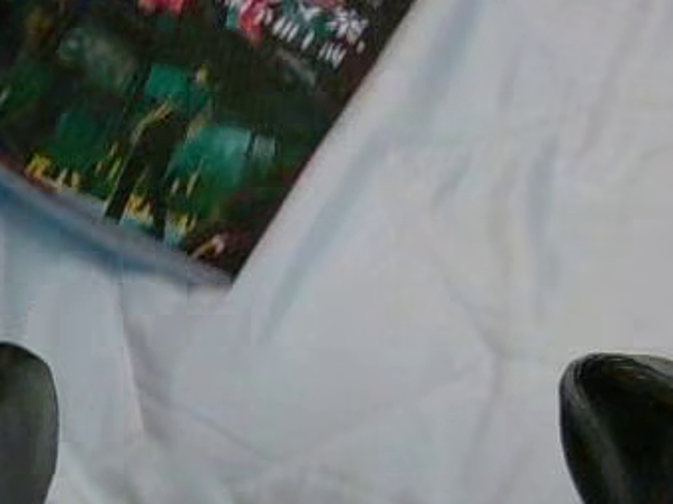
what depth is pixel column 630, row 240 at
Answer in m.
around 0.274 m
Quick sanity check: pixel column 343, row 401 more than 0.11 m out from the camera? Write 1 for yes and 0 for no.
1
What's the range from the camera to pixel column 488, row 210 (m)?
around 0.285 m
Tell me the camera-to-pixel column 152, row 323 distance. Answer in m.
around 0.264 m
